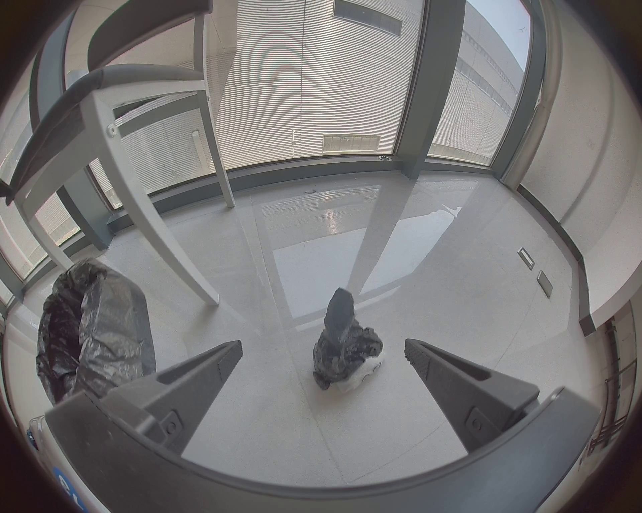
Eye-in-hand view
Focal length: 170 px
The spot at pixel 273,118 lies at roughly fifty-three centimetres from the camera.
As the crow flies, the spot at pixel 263,177 to the spot at pixel 243,225 is twenty-four centimetres.
Measured from the camera, the farther of the spot at pixel 243,225 and the spot at pixel 263,177 is the spot at pixel 263,177.
The real-world distance between the spot at pixel 322,207 and the spot at pixel 307,343 is approximately forty-four centimetres.
The distance between the camera and the spot at pixel 322,207 comes out to fifty-nine centimetres.
Out of the spot at pixel 465,184 and the spot at pixel 243,286, closest to the camera is the spot at pixel 243,286.
